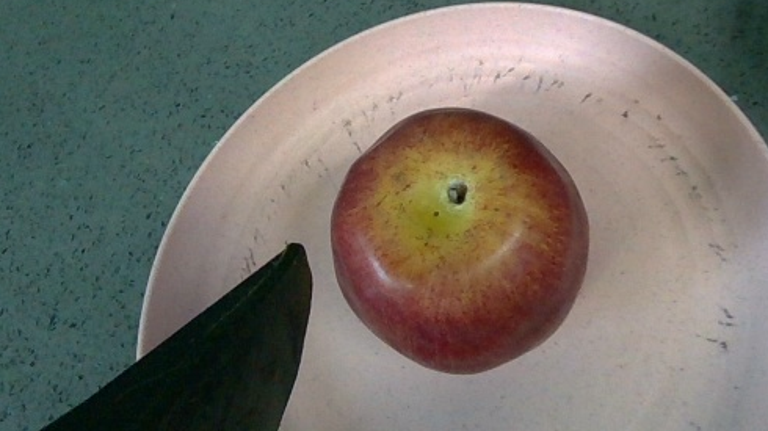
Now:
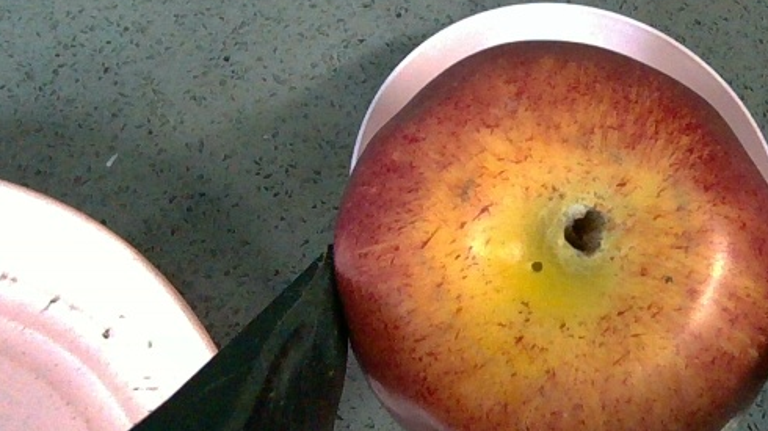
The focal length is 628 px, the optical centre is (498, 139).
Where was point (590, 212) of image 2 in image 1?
moved
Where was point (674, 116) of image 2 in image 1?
moved
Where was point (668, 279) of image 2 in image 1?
moved
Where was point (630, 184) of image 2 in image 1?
moved
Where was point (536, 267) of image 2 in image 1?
moved
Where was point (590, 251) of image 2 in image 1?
moved
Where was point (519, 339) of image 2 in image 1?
moved
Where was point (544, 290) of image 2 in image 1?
moved
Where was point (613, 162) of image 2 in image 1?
moved
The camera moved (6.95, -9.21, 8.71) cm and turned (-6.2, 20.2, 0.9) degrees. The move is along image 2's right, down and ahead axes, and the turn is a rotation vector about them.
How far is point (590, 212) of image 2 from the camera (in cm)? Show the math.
Same point in image 1: it moved, so can't triangulate
Estimated depth: about 8.5 cm
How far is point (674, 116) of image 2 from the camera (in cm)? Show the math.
Same point in image 1: it moved, so can't triangulate
Estimated depth: about 8.9 cm
